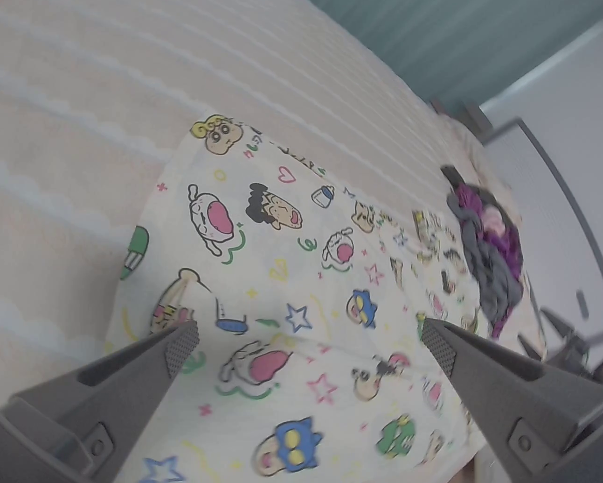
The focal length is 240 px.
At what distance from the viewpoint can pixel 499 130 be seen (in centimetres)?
127.6

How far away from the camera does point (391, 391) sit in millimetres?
218

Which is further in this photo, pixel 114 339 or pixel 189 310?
pixel 189 310

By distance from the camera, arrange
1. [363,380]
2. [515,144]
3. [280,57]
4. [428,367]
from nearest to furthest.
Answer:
[363,380]
[428,367]
[280,57]
[515,144]

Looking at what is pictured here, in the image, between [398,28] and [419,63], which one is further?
[419,63]

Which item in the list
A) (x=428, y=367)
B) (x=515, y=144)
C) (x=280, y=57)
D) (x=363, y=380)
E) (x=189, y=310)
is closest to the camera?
(x=189, y=310)

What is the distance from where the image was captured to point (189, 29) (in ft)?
0.805

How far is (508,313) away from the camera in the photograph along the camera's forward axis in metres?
0.466

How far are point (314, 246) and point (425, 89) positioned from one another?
5.769 ft

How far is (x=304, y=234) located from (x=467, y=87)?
6.355 ft

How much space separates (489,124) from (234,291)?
78.22 inches

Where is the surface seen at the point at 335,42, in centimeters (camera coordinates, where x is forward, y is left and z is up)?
(60.3, -10.4, 62.0)

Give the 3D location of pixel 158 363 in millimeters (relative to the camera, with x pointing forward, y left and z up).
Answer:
(72, 48, -42)

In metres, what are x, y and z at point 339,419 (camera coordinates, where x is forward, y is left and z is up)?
(0.175, -0.029, -0.145)

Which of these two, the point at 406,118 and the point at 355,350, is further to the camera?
the point at 406,118

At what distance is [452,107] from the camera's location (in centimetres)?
148.3

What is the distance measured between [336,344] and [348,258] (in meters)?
0.092

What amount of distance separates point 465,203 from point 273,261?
630 mm

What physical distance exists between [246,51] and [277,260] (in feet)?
1.081

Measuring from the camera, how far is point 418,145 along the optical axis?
621 millimetres

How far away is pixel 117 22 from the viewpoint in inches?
6.97

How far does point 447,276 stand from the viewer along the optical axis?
1.265 feet

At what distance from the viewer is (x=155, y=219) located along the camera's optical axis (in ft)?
0.521
